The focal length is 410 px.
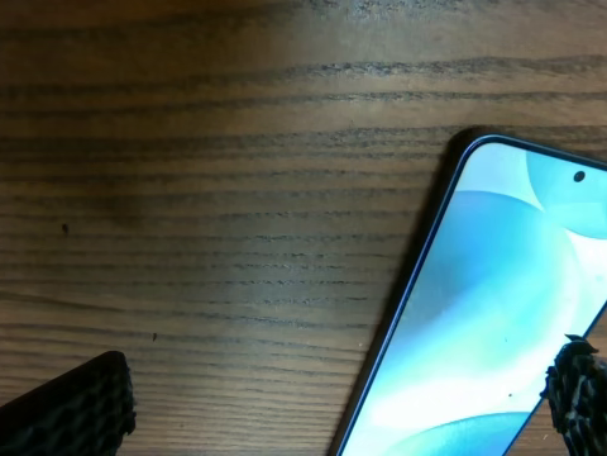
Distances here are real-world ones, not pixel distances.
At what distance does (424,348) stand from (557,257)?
0.173ft

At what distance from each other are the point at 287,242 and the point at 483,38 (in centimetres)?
7.7

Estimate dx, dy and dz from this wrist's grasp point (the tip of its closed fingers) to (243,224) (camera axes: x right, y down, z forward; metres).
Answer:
(-0.023, -0.035, 0.027)

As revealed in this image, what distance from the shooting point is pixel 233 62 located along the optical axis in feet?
0.335

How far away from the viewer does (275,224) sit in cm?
12.3

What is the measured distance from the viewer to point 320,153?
0.114 metres

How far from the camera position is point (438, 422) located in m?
0.158

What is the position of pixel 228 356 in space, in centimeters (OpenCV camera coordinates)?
(-2.6, 4.4, 14.4)

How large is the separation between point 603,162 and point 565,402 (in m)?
0.072

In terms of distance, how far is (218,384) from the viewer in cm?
15.0

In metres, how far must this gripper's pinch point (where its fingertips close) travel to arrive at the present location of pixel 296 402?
0.071

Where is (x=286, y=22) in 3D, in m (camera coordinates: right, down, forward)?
(-0.004, -0.049, 0.099)

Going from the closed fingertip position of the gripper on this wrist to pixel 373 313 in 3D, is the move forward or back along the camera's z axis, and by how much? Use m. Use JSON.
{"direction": "forward", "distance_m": 0.046}

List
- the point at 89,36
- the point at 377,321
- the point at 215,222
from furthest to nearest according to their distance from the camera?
the point at 377,321 > the point at 215,222 > the point at 89,36

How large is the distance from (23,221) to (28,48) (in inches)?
1.79

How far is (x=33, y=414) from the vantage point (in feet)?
0.228

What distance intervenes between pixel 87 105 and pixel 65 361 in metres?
0.086

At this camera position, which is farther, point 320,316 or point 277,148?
point 320,316

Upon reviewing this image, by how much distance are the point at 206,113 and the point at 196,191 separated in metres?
0.022

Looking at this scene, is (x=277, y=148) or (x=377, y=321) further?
(x=377, y=321)

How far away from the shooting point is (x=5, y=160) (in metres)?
0.109

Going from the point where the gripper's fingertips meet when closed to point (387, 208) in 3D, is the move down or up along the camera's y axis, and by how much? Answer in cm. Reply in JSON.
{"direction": "up", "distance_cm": 4.0}

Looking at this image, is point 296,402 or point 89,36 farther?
point 296,402

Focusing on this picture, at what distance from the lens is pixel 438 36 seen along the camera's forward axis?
10.2 cm

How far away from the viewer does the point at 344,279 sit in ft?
0.437

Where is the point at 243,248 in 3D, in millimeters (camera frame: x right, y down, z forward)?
(-18, 6, 125)

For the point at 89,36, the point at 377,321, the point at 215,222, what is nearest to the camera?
the point at 89,36
